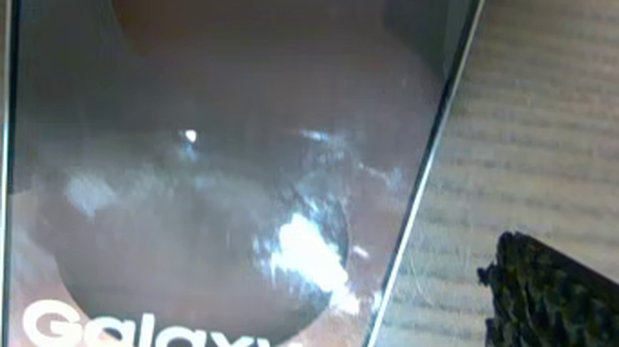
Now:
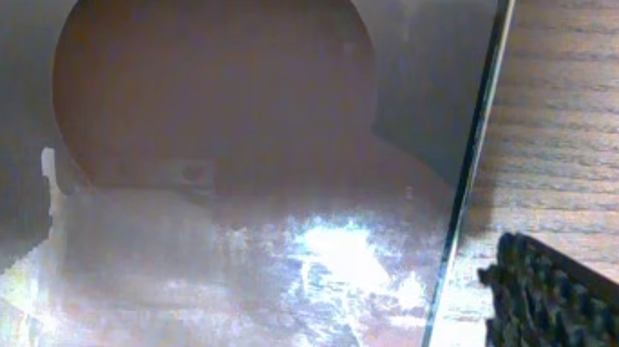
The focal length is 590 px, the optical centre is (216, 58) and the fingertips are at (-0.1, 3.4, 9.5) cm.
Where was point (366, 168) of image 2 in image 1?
[367, 58]
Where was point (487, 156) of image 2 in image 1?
[472, 67]
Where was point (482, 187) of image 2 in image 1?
[464, 95]
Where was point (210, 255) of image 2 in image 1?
[227, 127]
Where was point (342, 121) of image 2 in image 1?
[354, 9]
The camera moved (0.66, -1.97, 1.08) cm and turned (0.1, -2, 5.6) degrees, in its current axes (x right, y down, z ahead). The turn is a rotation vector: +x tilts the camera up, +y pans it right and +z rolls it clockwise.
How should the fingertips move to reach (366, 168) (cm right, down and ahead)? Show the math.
Match in image 1: (367, 58)
Lens distortion: small
Without the rotation = (367, 58) rotated by (-0.1, 2, -5.6) degrees = (388, 43)
Disparity in y = 43 − 168 = -125 px
Pixels from centre = 43 − 58 = -15 px
Depth = (focal length × move down − pixels from centre × move ahead) ÷ disparity = (590 × (-1.97) − (-15) × 1.08) ÷ (-125) = (-1162.3 − (-16.2)) ÷ (-125) = -1146.1 ÷ (-125) = 9.2 cm
Right of the camera = (x − centre x) × depth ÷ focal length = (366 − 216) × 9.2 ÷ 590 = 2.3 cm
Down from the camera = (y − centre y) × depth ÷ focal length = (168 − 58) × 9.2 ÷ 590 = 1.7 cm
From the fingertips = (right, down, depth) − fingertips = (2.3, 1.7, 9.2) − (-0.1, 3.4, 9.5) = (2.4, -1.7, -0.3) cm
Would the fingertips close on that exact spot? maybe
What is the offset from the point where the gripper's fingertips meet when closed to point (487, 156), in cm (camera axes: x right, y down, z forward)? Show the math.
Match in image 1: (472, 67)
Lens distortion: small
Without the rotation = (472, 67) rotated by (-0.1, 2, -5.6) degrees = (497, 42)
Disparity in y = 42 − 156 = -114 px
Pixels from centre = 42 − 58 = -16 px
Depth = (focal length × move down − pixels from centre × move ahead) ÷ disparity = (590 × (-1.97) − (-16) × 1.08) ÷ (-114) = (-1162.3 − (-17.28)) ÷ (-114) = -1145.02 ÷ (-114) = 10.0 cm
Right of the camera = (x − centre x) × depth ÷ focal length = (487 − 216) × 10.0 ÷ 590 = 4.6 cm
Down from the camera = (y − centre y) × depth ÷ focal length = (156 − 58) × 10.0 ÷ 590 = 1.7 cm
From the fingertips = (right, down, depth) − fingertips = (4.6, 1.7, 10.0) − (-0.1, 3.4, 9.5) = (4.7, -1.7, 0.5) cm
Would the fingertips close on that exact spot? maybe
